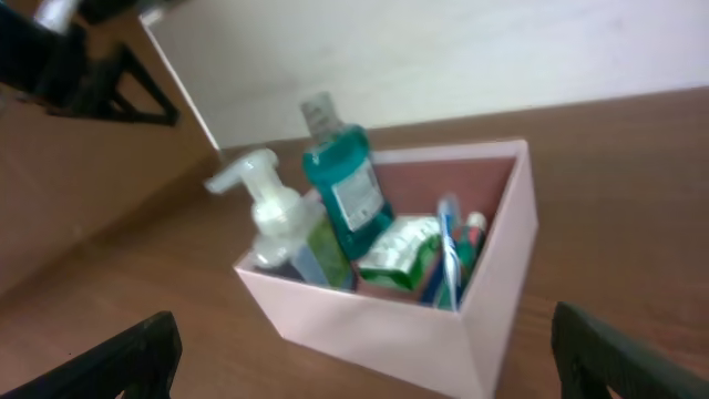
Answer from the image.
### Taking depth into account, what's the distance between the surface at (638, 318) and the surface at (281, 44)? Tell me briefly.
distance from the surface at (638, 318) to the surface at (281, 44) is roughly 0.724 m

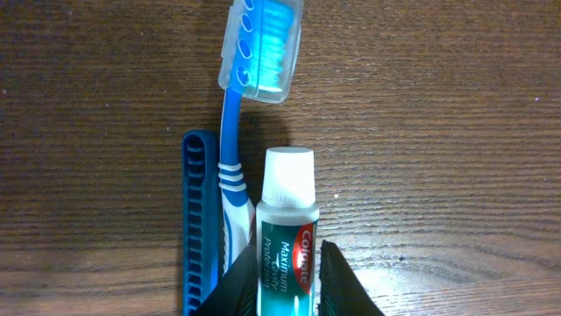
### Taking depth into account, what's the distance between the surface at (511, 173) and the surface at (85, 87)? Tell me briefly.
distance from the surface at (511, 173) to the surface at (85, 87) is roughly 0.176 m

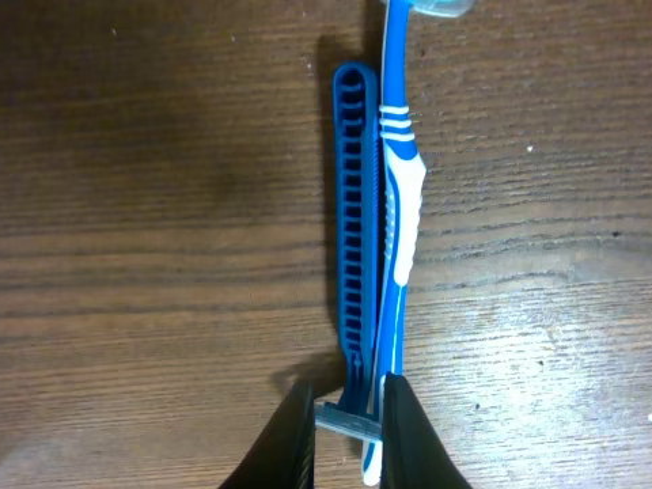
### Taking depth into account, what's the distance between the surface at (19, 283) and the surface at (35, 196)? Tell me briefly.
distance from the surface at (19, 283) to the surface at (35, 196) is roughly 0.031 m

